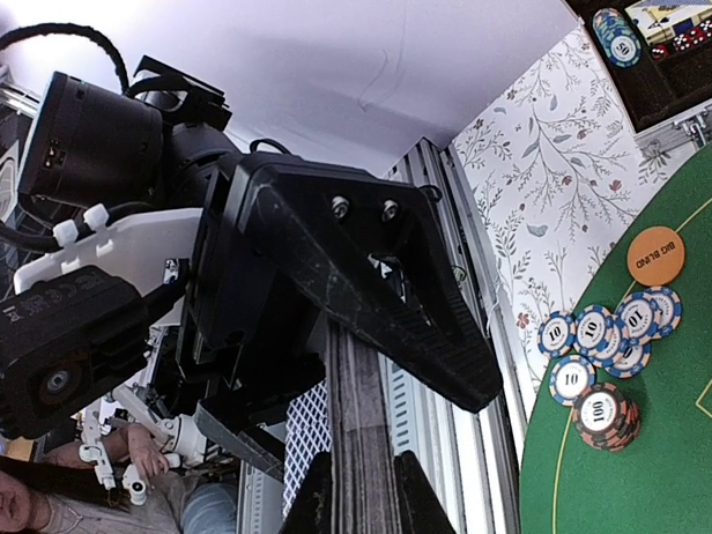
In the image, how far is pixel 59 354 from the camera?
78mm

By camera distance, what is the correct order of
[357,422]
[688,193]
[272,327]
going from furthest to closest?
[688,193] > [272,327] > [357,422]

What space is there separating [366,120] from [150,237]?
0.541 meters

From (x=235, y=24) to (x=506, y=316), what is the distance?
51.7 cm

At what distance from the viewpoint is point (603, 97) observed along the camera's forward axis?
330 millimetres

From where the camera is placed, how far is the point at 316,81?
0.548m

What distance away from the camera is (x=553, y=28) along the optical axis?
0.430 meters

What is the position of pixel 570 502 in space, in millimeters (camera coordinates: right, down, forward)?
(153, 169, 219)

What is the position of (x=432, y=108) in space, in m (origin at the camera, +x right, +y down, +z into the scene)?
(0.119, -0.246, 0.569)

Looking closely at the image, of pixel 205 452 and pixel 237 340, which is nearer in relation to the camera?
pixel 237 340

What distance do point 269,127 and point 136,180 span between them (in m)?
0.508

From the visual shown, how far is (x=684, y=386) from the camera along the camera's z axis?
186 mm

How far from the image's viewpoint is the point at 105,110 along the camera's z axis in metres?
0.133

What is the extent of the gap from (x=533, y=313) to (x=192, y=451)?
87.4cm

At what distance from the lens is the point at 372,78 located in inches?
21.25

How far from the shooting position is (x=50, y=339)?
0.246 feet

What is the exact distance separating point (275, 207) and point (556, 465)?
277mm

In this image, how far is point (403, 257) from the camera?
12.7 centimetres

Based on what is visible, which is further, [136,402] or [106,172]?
[136,402]

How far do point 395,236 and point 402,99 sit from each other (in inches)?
19.93

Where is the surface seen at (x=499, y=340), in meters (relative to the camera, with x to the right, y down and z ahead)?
(0.133, 0.068, 0.345)

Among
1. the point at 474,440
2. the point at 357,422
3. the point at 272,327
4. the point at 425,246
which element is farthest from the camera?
the point at 474,440

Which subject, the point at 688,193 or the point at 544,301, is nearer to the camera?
the point at 688,193
